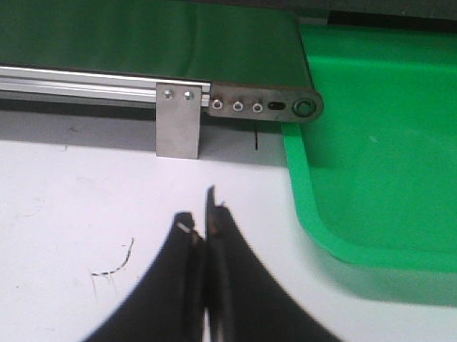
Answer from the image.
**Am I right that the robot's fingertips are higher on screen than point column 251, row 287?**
yes

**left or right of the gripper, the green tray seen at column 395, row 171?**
right

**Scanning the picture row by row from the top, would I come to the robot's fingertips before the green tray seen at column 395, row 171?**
no

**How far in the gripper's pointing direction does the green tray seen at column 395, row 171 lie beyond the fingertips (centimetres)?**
23.0 cm

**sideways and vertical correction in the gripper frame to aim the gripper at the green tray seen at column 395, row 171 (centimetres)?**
15.2 cm to the right and 9.6 cm down

